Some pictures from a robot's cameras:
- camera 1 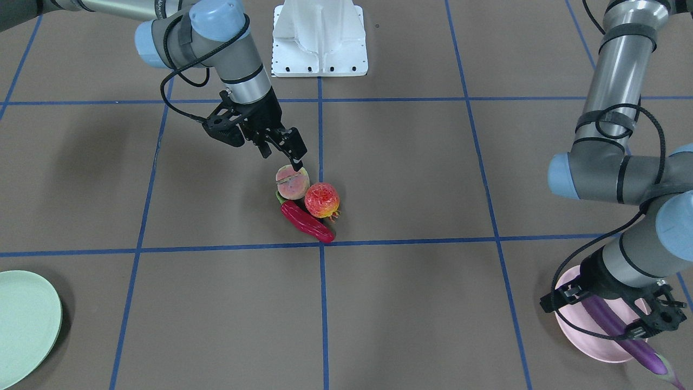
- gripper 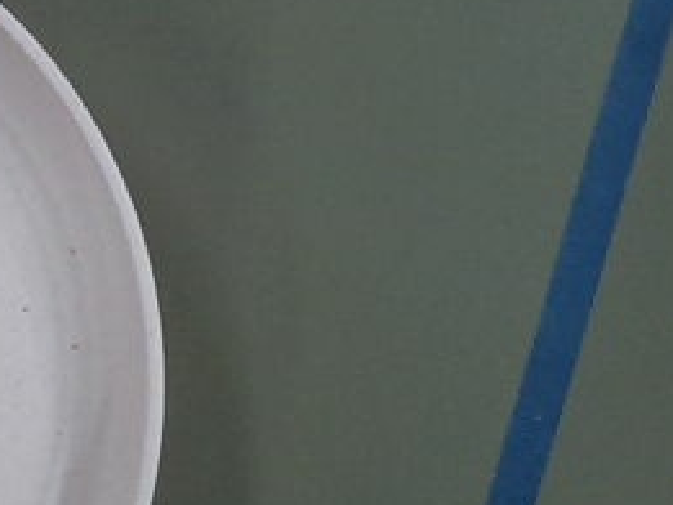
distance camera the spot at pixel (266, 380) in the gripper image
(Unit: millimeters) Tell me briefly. About 258 millimeters from the camera.
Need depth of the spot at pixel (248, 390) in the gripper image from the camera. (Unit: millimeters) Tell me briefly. That's 257 millimeters.
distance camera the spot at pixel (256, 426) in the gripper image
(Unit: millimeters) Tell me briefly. It's roughly 257 millimeters from the lens.
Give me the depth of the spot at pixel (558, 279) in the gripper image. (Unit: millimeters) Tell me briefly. Estimated at 269 millimeters.
